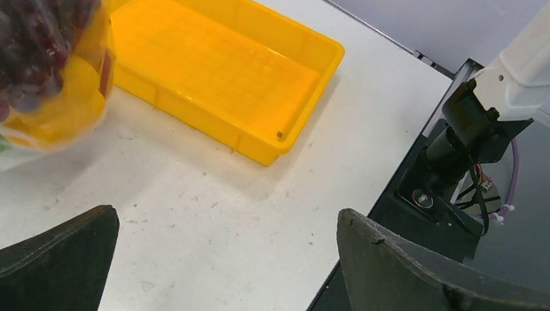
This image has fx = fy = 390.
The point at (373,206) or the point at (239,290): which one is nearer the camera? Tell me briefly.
Pretty sure it's the point at (239,290).

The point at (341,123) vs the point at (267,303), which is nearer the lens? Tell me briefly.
Should be the point at (267,303).

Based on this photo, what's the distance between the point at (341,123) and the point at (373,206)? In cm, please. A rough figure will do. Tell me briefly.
~14 cm

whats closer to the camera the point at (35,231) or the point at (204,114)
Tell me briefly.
That's the point at (35,231).

